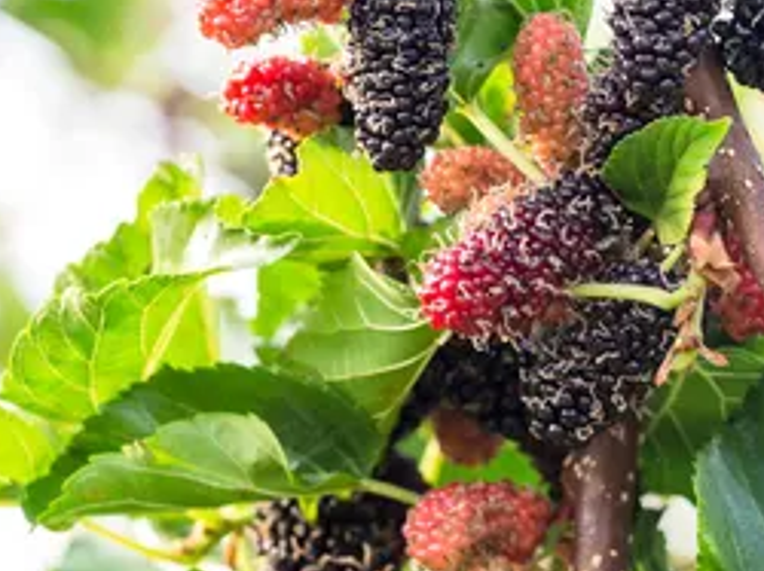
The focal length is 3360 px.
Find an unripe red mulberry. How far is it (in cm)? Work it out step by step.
Location: (524, 258)
Endpoints: (429, 319), (621, 203)
Apparent size = √((621 − 429)² + (319 − 203)²) = 224 px
Actual size ≈ 2.8 cm
Distance = focal length × actual size / apparent size = 3360 × 2.8 / 224 = 42.0 cm
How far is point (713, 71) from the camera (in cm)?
42.4
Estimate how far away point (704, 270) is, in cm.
41.8
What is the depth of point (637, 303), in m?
0.416
